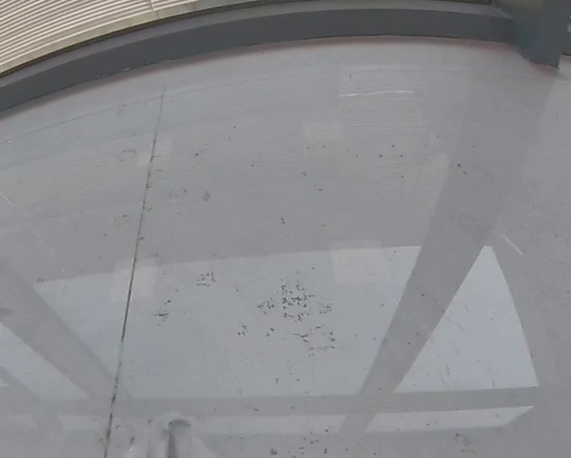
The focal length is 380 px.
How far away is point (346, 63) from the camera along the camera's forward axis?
0.539m

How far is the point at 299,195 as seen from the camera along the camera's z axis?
0.369 metres

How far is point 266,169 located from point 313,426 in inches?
9.88

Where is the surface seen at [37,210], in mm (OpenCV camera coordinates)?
(-277, -38, 394)

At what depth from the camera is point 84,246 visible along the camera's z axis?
345 millimetres

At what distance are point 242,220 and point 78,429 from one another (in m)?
0.223

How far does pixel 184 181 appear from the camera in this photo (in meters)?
0.397

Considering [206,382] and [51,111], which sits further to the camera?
[51,111]

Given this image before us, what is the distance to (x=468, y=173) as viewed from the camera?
0.382 m

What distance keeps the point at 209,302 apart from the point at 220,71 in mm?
388

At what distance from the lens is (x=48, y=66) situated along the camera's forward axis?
23.90 inches

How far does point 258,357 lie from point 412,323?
0.110 m

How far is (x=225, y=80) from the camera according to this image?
53.7cm

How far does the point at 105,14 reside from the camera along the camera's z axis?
2.082 ft

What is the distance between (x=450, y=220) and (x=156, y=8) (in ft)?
1.933

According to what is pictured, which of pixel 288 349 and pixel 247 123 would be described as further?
pixel 247 123

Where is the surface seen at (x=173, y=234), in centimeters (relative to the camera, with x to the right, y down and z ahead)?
(-9.8, 0.3, 34.4)

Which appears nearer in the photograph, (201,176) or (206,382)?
(206,382)

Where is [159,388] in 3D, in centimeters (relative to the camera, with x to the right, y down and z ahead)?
(-8.4, 10.8, 24.2)

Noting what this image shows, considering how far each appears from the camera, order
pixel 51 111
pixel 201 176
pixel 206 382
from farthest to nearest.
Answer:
pixel 51 111, pixel 201 176, pixel 206 382

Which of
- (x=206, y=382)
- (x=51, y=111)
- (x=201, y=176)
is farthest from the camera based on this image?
(x=51, y=111)

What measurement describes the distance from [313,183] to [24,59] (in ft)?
2.107

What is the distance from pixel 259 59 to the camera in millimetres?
575
